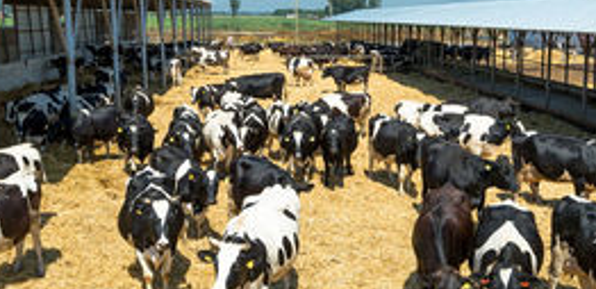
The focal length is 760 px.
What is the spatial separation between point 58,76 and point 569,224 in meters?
34.0

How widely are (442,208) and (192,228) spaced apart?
4988 millimetres

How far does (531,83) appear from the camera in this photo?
36535mm

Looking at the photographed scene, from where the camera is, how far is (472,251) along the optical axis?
9.26 meters

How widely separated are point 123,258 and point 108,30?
54.1 metres

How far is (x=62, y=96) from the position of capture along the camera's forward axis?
21.4 metres

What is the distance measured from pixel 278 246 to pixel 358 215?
5.18m

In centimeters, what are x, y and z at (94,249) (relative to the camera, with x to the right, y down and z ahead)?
(-324, 169, 1223)

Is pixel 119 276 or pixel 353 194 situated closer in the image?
pixel 119 276

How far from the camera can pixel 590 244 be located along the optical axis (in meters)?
8.24

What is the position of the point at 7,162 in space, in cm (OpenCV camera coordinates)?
(-504, 34, 1356)

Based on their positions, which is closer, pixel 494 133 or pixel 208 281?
pixel 208 281

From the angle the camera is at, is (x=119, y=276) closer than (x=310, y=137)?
Yes

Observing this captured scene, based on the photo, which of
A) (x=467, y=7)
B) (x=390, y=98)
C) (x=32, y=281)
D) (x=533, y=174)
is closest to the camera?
(x=32, y=281)

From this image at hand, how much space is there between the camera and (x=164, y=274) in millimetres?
10256

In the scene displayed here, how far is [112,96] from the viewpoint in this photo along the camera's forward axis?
25.5 meters

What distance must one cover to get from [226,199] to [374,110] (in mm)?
13378

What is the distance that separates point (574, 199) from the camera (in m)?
9.23

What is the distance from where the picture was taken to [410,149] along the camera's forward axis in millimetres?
15479

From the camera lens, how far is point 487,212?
9501 millimetres

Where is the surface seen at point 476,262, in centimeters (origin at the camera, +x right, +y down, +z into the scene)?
(209, 138, 868)

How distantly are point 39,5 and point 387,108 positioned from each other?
2217 cm

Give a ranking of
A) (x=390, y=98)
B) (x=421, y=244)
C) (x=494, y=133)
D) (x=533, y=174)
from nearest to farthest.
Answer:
(x=421, y=244) → (x=533, y=174) → (x=494, y=133) → (x=390, y=98)
